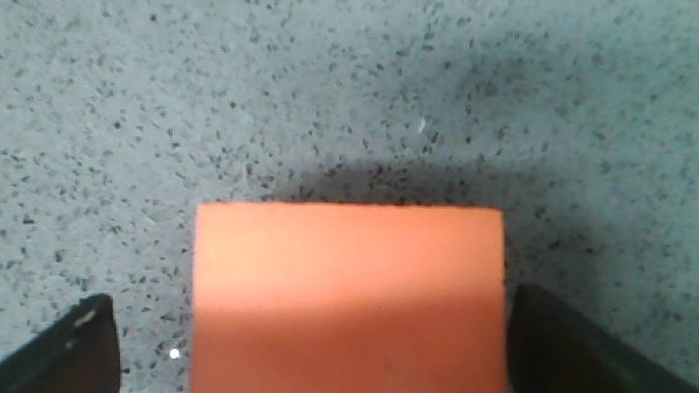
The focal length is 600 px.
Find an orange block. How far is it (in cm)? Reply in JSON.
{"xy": [349, 359], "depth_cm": 11.2}
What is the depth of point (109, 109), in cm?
18.5
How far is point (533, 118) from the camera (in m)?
0.184
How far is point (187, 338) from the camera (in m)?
0.171
